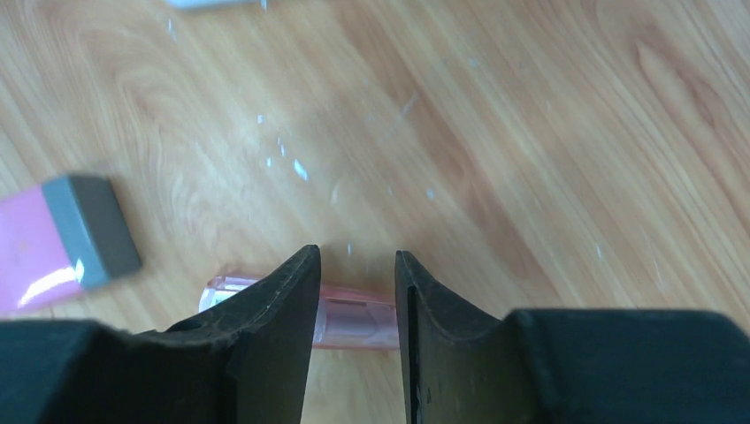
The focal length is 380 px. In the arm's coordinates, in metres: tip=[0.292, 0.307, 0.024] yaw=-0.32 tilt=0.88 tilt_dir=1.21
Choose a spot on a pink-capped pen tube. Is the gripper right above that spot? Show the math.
Pink-capped pen tube: at (355, 320)
Spot straight below the gripper: (356, 253)
Gap right in the image ≈ 0.000 m
Gap up in the image ≈ -0.028 m
Image right, in the arm's axes = (cos(yaw), sin(yaw)) = (cos(-0.32), sin(-0.32)) = (0.949, -0.315)
Image up, in the arm's axes = (-sin(yaw), cos(yaw)) = (0.315, 0.949)
Move = gap right × image right + gap up × image up = 0.000 × (0.949, -0.315) + (-0.028) × (0.315, 0.949) = (-0.009, -0.027) m
Goal = tip + move = (0.292, 0.307) + (-0.009, -0.027) = (0.283, 0.280) m
Length of the move = √((-0.009)² + (-0.027)²) = 0.028 m
Lined up (within 0.02 m)? 0.028 ≥ 0.02, so no
